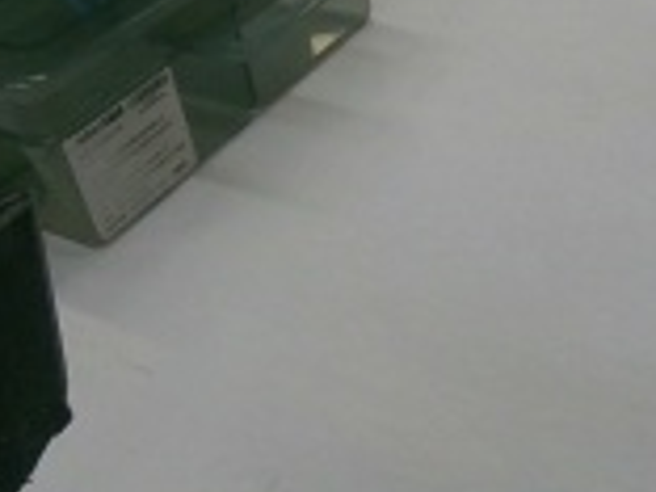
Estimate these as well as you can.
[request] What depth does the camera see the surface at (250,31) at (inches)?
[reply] Depth: 9.6 inches.
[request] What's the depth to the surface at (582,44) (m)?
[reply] I'd estimate 0.265 meters.
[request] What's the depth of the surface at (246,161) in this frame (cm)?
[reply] That's 24.5 centimeters.
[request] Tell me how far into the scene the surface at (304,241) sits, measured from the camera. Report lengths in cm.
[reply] That's 21.5 centimeters.
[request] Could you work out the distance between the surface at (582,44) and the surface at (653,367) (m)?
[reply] Around 0.129 meters.
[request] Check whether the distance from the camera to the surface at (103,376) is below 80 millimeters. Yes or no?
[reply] No
